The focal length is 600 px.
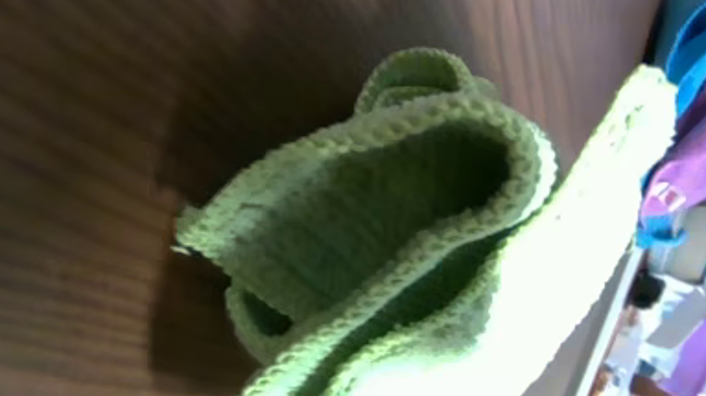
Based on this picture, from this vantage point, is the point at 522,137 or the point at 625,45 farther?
the point at 625,45

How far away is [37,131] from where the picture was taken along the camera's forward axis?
8.3cm

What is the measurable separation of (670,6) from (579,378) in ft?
2.625

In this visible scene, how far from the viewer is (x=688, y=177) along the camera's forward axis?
0.607 meters

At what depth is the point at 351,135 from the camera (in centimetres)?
9.3

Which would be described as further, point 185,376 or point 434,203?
point 185,376

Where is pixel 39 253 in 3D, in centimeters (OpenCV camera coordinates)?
(-4.9, 0.9, 8.8)

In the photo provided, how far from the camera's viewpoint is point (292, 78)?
13.3 centimetres

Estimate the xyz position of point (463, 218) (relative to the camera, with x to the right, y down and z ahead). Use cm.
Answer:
(1.6, 0.3, 9.4)

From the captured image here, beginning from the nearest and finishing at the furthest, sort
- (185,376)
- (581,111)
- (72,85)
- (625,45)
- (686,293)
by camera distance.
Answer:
(72,85), (185,376), (581,111), (625,45), (686,293)

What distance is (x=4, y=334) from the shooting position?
8.6cm

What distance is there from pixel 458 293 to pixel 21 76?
7.7 centimetres

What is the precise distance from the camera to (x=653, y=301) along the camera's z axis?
51.62 inches

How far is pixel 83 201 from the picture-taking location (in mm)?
93

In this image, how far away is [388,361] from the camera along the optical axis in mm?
107

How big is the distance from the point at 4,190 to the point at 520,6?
0.212 meters

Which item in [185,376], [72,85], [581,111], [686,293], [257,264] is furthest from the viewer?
[686,293]

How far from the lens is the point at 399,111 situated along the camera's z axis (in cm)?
9.2

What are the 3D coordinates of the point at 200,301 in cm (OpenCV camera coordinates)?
(-3.3, 2.2, 12.6)

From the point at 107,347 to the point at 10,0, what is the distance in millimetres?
63

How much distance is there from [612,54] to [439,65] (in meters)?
0.319

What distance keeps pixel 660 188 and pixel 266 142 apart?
565 mm

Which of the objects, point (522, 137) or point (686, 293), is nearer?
point (522, 137)
